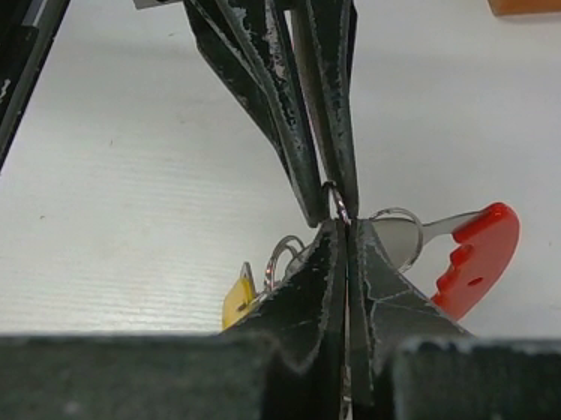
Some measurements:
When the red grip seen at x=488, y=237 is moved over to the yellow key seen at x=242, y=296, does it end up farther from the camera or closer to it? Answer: farther
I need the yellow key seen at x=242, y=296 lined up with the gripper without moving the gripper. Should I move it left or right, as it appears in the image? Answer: right
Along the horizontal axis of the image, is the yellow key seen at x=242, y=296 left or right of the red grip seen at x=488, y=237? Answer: left
